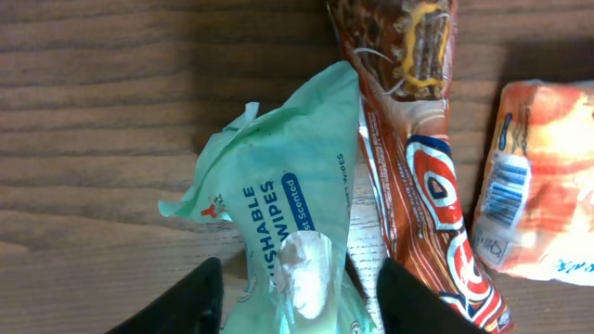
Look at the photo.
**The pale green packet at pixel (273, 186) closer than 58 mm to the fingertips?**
Yes

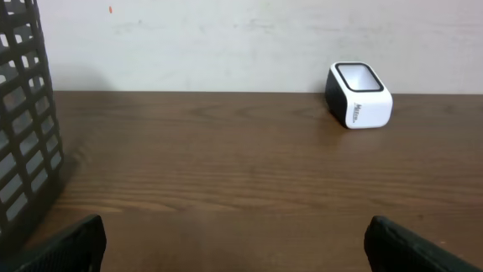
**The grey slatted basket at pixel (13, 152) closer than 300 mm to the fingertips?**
Yes

